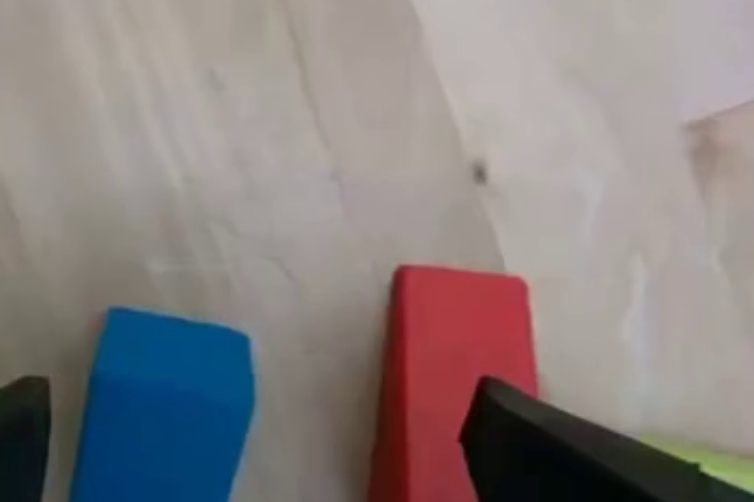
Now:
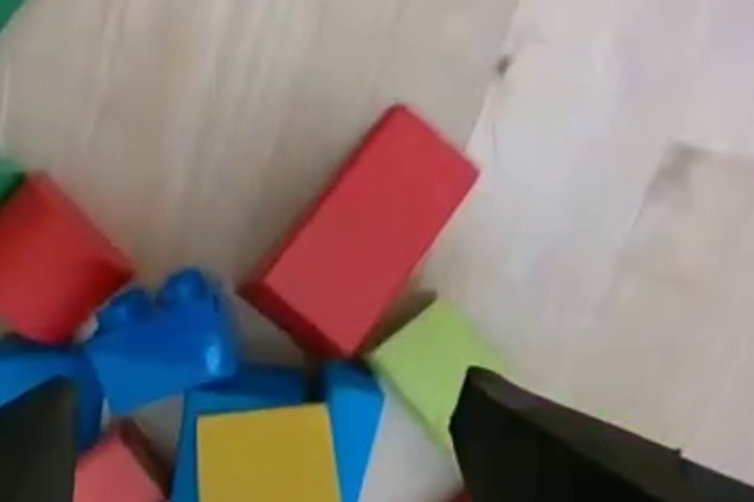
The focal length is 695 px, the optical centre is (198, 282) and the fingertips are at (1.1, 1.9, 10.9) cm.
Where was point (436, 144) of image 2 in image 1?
[469, 277]
